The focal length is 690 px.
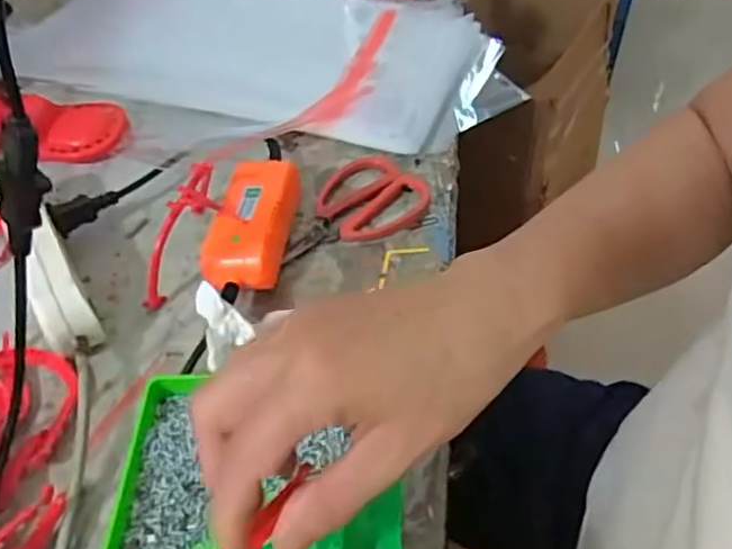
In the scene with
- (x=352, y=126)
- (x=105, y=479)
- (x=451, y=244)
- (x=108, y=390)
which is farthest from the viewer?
(x=352, y=126)

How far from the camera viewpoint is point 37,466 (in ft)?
1.444

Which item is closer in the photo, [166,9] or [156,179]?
[156,179]

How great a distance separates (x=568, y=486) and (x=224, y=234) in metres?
0.351

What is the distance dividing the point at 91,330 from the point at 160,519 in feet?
0.479

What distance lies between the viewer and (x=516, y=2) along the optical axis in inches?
54.15

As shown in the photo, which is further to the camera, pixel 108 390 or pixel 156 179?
pixel 156 179

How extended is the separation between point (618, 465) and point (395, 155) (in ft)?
1.054

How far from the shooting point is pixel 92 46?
0.828 meters

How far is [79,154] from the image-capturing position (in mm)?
653

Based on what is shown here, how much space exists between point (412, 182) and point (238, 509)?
37.9 centimetres

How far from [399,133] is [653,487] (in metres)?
0.369

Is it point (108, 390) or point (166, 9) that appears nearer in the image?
point (108, 390)

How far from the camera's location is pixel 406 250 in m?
0.548

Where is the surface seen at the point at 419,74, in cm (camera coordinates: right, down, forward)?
(5.6, -20.5, 70.3)

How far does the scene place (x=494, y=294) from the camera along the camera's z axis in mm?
272

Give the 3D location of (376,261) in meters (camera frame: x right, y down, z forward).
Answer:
(0.008, -0.010, 0.544)

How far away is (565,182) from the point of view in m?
1.127

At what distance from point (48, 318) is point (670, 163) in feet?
1.307

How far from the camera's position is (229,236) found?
0.511 metres

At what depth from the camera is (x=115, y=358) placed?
0.497m

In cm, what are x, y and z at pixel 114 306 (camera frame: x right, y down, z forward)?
(-18.8, 2.4, 53.3)

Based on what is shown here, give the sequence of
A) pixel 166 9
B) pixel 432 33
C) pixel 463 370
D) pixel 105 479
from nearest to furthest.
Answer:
pixel 463 370
pixel 105 479
pixel 432 33
pixel 166 9
